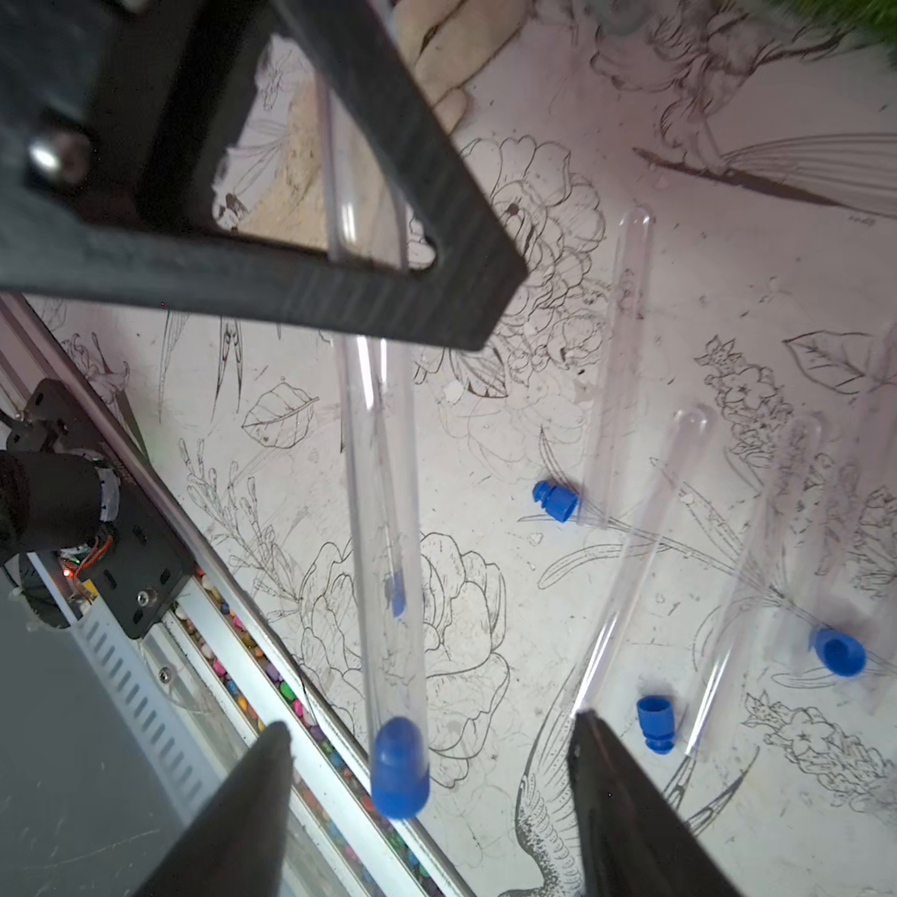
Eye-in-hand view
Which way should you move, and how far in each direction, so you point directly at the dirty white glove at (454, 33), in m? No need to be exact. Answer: Right 0.01 metres, up 0.16 metres
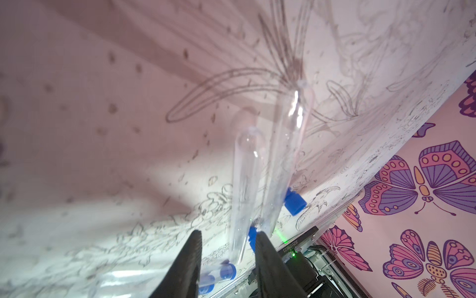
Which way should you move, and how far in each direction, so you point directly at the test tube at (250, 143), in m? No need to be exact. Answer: Right 0.01 metres, up 0.05 metres
